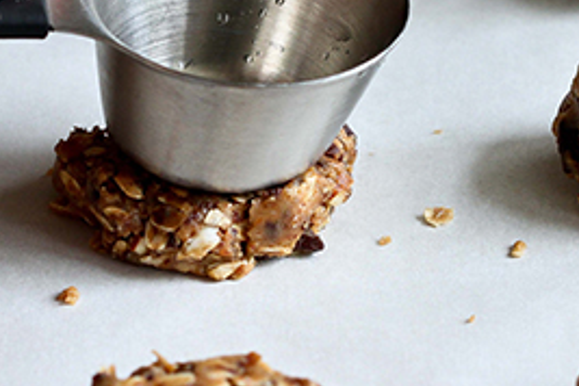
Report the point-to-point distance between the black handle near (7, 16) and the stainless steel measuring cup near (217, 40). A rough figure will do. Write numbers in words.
Sixty-two millimetres
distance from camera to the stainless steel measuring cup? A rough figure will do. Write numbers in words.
Four hundred thirty-two millimetres
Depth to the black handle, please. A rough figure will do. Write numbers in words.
Three hundred eighty-three millimetres
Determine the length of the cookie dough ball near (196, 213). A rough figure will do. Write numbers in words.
Fifty-three millimetres
